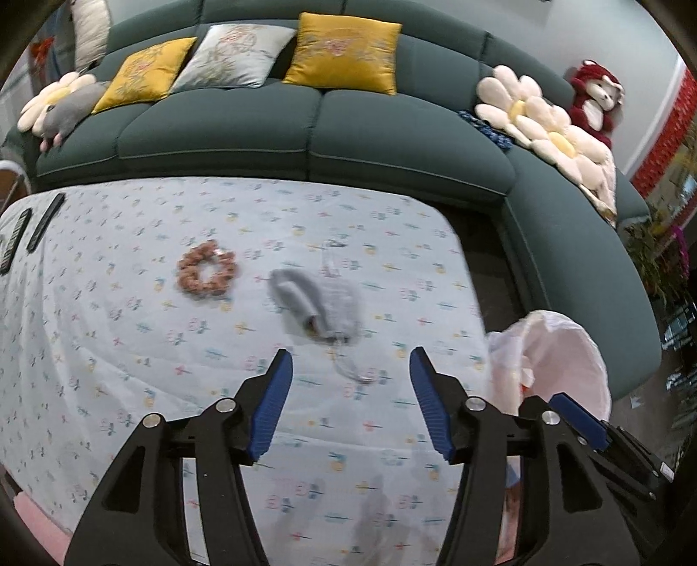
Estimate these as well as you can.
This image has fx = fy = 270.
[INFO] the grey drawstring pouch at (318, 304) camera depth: 0.27 m
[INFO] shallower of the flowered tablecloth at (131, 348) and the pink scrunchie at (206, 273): the flowered tablecloth
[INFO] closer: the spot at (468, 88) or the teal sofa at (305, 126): the teal sofa at (305, 126)
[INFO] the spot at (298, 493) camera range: 0.18 m
